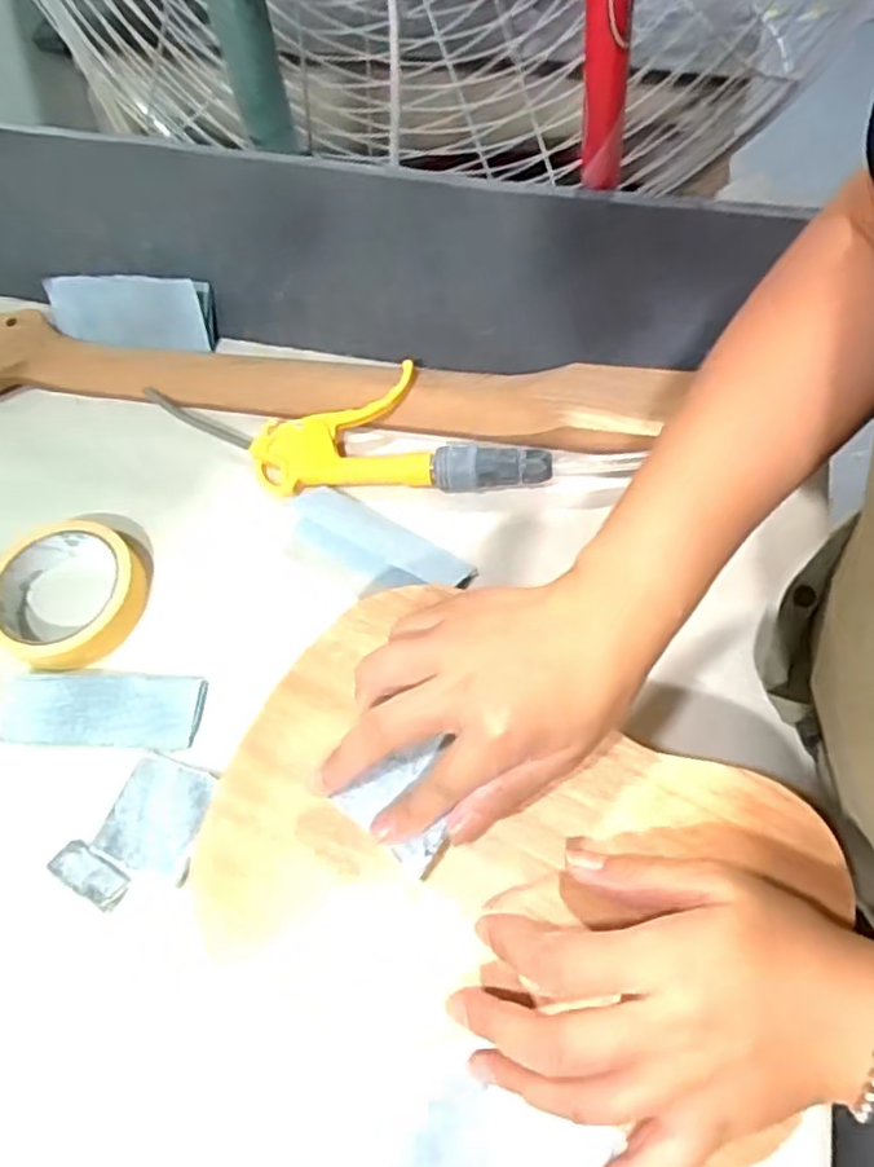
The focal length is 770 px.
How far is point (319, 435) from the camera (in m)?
0.499
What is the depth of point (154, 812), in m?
0.409
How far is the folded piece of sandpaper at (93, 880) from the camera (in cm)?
39.9
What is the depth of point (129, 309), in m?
0.566
